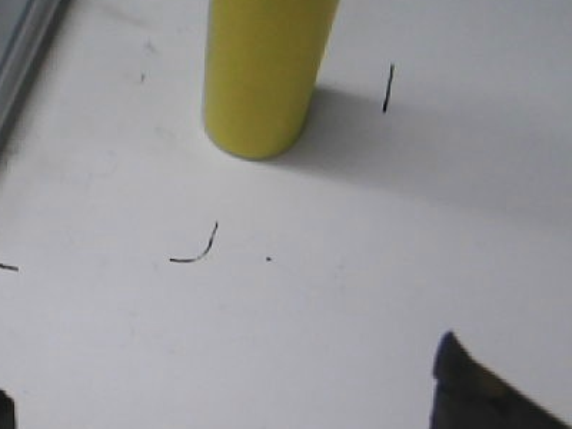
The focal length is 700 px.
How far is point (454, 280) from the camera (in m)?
0.40
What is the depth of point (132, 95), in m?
0.45
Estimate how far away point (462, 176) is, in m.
0.43
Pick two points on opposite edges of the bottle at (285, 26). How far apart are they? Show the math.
True span ≈ 5.5 cm
Opposite edges: (209, 21), (328, 30)
Apparent span = √((328 - 209)² + (30 - 21)²) = 119 px
